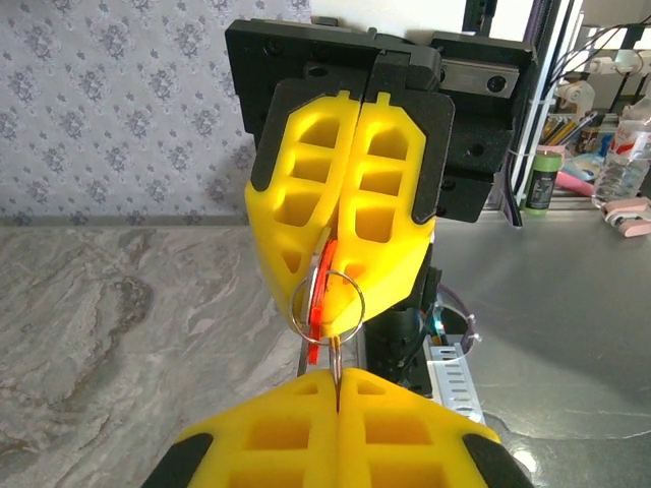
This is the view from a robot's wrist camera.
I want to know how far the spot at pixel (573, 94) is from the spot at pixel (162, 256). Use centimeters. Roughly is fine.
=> 103 cm
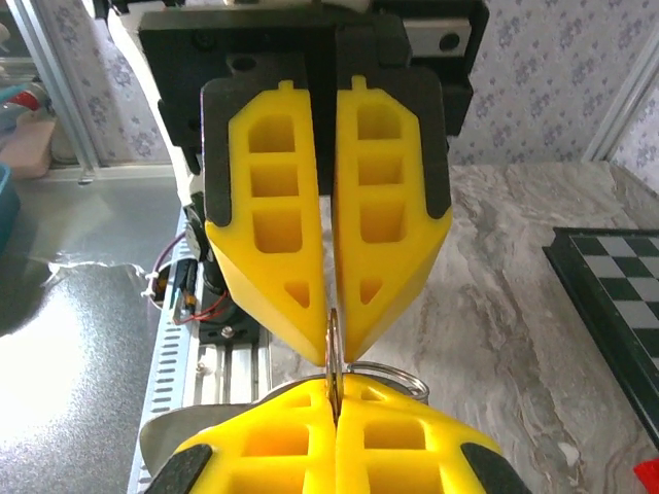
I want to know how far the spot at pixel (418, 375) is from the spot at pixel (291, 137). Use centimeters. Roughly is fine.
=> 41 cm
